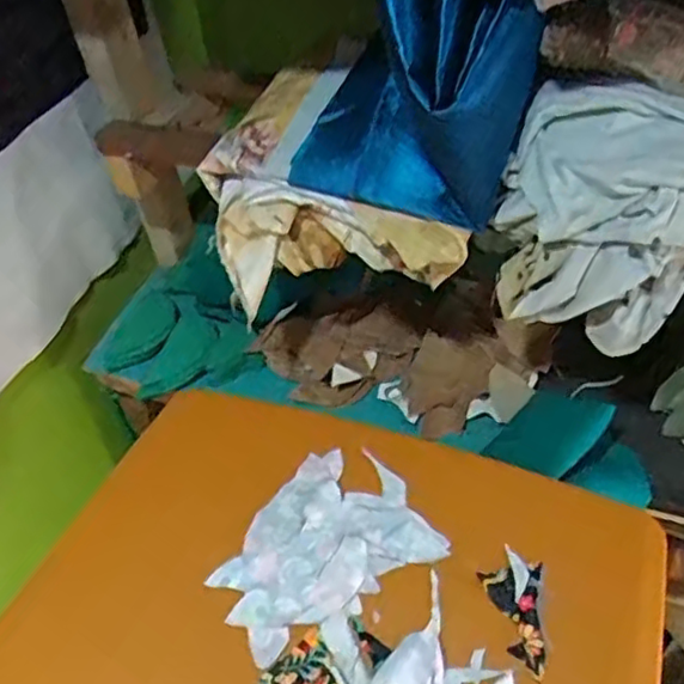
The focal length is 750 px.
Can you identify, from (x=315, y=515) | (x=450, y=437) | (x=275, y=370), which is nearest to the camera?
(x=315, y=515)

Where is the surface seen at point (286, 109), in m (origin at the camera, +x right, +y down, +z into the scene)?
(-0.051, -0.213, 0.680)

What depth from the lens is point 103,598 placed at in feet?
2.920

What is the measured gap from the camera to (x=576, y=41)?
23.12 inches

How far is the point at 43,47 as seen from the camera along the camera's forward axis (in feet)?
2.633

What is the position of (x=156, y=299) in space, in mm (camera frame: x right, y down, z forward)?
(-239, -55, 967)

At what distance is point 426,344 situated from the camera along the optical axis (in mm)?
871

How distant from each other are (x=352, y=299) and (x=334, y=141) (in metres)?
0.304

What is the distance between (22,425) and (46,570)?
0.184 m

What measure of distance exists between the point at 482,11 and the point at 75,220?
1.920 feet

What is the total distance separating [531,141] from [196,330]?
0.500 metres

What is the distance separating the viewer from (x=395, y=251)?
24.91 inches

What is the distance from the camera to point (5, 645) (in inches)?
33.18

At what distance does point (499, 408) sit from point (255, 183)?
13.64 inches

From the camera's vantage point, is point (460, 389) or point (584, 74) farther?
point (460, 389)

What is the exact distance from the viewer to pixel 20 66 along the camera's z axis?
0.790 meters

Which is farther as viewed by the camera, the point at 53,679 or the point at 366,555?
the point at 53,679

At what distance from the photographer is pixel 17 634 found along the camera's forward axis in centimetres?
85.2

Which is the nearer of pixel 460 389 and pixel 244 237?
pixel 244 237

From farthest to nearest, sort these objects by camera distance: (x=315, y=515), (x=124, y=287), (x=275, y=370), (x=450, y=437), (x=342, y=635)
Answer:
(x=124, y=287)
(x=275, y=370)
(x=450, y=437)
(x=315, y=515)
(x=342, y=635)

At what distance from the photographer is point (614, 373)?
30.52 inches

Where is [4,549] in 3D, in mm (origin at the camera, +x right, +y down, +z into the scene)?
(-420, 258, 945)

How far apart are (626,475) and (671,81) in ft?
1.208
